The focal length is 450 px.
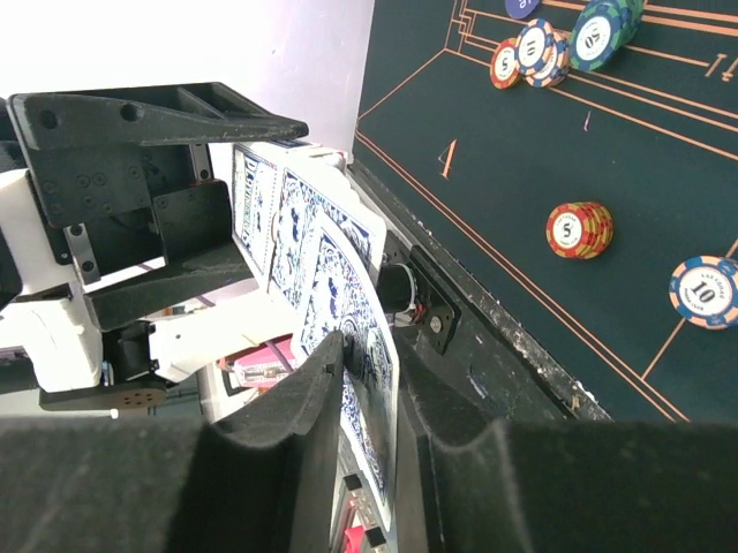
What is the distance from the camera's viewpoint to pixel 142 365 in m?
0.513

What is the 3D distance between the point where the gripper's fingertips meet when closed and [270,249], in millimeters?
78

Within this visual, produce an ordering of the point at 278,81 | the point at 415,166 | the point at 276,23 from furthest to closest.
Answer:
1. the point at 278,81
2. the point at 276,23
3. the point at 415,166

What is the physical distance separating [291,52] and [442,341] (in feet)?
1.524

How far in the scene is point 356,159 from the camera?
2.373ft

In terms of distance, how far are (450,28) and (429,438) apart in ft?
1.655

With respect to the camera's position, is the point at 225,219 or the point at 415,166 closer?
the point at 225,219

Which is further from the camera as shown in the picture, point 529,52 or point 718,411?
point 529,52

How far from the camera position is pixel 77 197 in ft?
0.722

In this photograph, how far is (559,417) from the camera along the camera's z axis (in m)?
0.393

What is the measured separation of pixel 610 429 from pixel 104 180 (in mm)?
253

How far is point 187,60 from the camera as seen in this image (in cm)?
61.3

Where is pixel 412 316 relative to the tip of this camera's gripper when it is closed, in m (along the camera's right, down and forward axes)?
(0.057, 0.026, 0.440)

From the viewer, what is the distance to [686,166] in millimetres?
273

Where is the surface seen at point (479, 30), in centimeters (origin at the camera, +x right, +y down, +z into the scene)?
(10.6, -24.2, 43.2)

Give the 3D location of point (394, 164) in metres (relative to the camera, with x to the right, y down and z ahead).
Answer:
(0.034, -0.157, 0.607)

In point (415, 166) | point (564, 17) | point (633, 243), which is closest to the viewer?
point (633, 243)

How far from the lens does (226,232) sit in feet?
0.920

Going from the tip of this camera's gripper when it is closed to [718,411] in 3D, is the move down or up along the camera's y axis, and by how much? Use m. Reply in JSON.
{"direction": "down", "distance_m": 0.059}

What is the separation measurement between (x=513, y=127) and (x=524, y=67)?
0.054 meters

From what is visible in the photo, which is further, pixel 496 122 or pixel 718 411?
pixel 496 122

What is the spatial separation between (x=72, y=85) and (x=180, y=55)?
0.144 metres

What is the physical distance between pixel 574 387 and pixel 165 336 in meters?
0.433

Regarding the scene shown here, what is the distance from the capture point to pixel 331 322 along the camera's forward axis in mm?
152

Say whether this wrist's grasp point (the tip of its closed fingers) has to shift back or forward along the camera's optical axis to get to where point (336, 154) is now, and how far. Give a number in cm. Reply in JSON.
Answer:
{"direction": "forward", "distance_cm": 3.1}

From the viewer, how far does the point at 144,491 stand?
31 millimetres

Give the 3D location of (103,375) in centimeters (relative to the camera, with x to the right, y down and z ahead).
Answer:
(-29.6, 10.4, 49.8)
